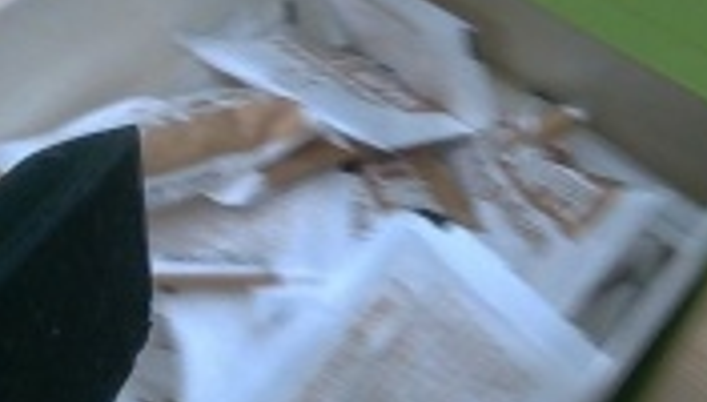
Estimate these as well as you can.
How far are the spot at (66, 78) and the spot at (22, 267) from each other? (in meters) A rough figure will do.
approx. 0.13 m
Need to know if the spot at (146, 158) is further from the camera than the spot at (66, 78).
no
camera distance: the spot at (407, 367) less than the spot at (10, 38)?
yes
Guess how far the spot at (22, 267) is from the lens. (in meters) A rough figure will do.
approx. 0.07 m
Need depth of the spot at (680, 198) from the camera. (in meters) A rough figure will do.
approx. 0.18 m
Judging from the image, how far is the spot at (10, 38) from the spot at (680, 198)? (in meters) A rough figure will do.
approx. 0.14 m
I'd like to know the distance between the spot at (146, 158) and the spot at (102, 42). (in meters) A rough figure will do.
approx. 0.04 m
